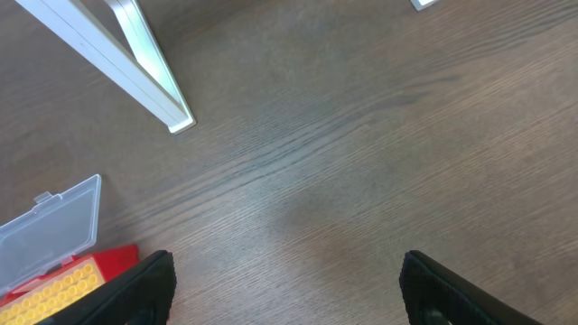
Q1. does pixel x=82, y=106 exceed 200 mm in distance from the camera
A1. yes

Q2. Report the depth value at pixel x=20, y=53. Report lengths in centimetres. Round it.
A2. 33 cm

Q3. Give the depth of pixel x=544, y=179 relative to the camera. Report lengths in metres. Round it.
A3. 0.27 m

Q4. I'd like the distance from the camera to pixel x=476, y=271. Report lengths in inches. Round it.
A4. 11 in

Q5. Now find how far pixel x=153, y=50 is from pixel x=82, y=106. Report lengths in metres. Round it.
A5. 0.10 m

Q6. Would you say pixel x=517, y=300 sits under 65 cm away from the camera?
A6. yes

